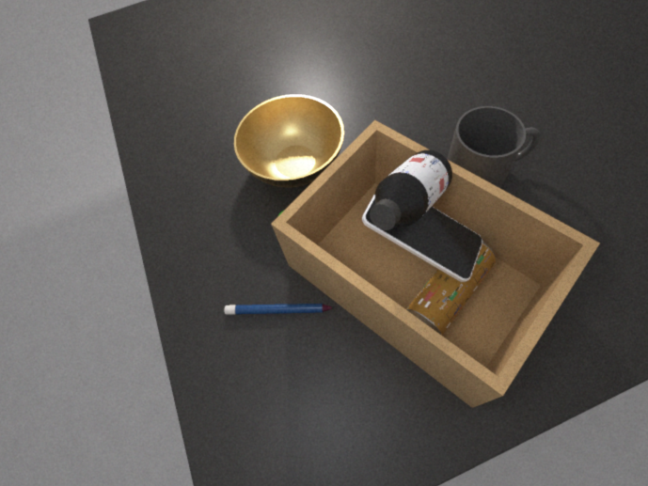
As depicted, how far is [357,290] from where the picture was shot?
0.429 m

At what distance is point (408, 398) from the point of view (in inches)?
18.87

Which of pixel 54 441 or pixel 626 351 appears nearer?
pixel 626 351

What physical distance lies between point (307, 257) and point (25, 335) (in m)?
1.649

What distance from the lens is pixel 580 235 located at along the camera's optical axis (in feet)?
1.399

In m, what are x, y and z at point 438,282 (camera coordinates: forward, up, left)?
(0.488, -0.048, -0.142)

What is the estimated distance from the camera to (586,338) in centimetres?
49.0

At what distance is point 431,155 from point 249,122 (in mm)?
311

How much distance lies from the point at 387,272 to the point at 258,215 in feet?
0.715

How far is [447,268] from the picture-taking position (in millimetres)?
467

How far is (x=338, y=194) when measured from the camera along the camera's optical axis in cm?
54.1

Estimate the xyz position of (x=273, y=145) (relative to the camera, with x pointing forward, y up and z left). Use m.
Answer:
(0.673, 0.164, 0.084)

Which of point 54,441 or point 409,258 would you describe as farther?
point 54,441

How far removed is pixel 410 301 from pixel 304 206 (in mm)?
192

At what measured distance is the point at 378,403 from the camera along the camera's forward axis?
48.0cm

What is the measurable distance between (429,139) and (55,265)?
1.721 metres

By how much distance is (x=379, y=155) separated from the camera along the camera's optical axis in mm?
561

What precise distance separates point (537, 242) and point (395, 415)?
0.267 m

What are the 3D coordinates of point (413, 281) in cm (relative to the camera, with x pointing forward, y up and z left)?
(54.4, -5.3, -12.3)

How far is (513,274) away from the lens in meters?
0.535
